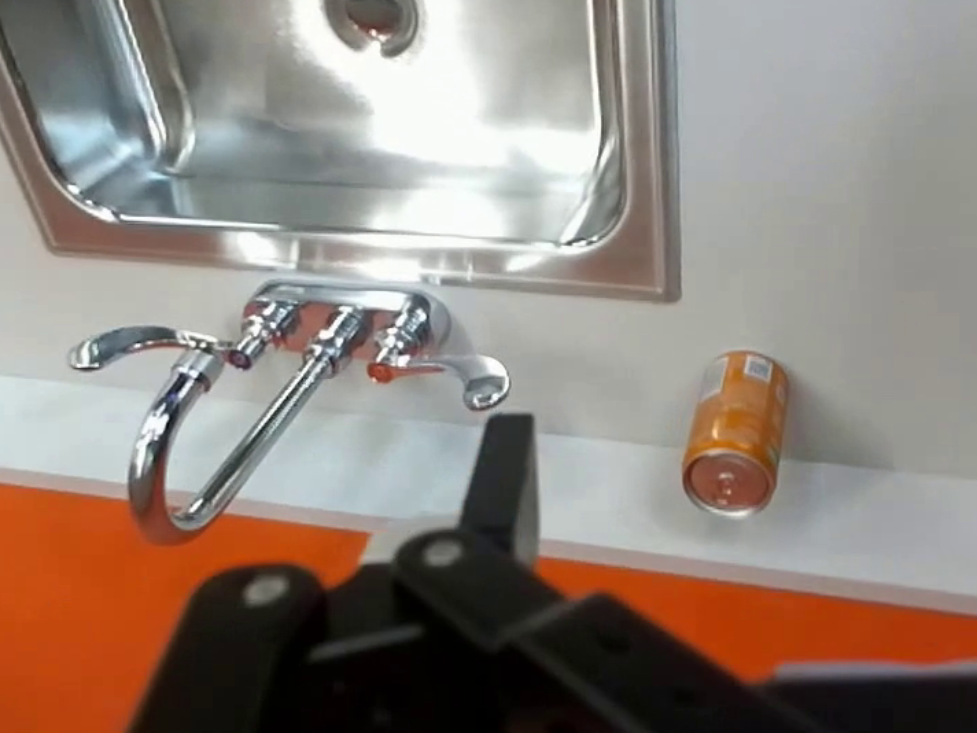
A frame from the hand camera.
(1) Guess how far the can at 738,416 is from the lens.
Solution: 622 millimeters.
(2) Hey, how wide's the can at 738,416?
Solution: 55 millimeters.
